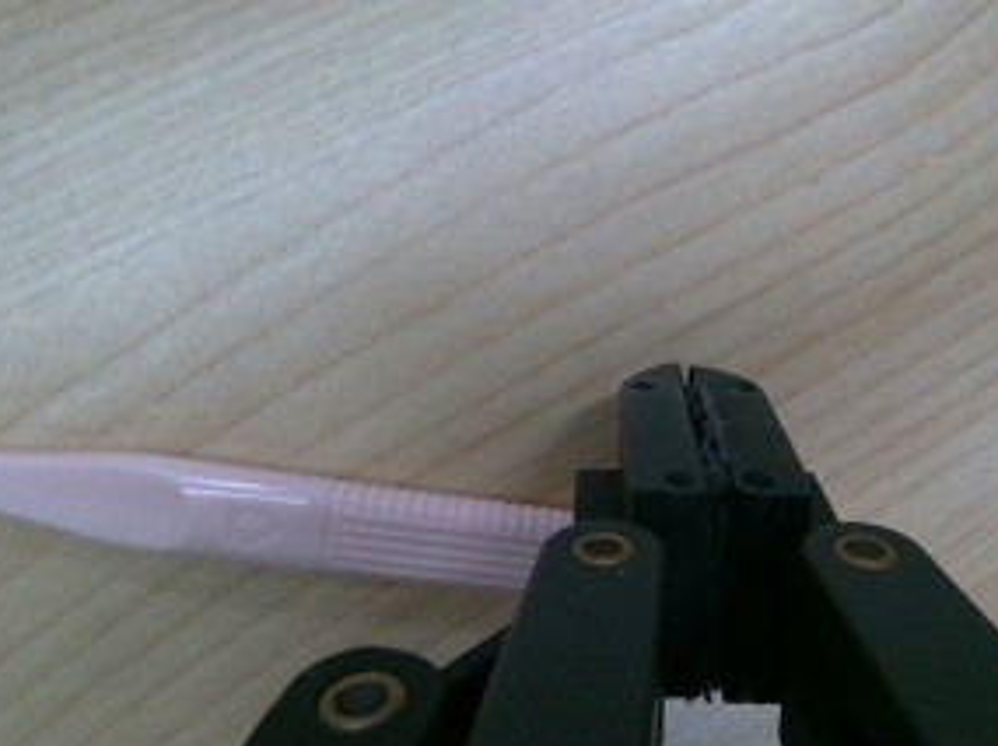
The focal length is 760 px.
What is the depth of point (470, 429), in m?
0.10
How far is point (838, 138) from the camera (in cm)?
11.1
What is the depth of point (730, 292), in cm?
11.0
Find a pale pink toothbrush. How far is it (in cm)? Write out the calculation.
Location: (218, 509)
Opposite edges: (209, 553), (221, 463)
Size in pixels = √((221 - 209)² + (553 - 463)²) = 91 px
True size ≈ 1.2 cm
Depth = focal length × true size / size in pixels = 760 × 1.2 / 91 = 10.0 cm
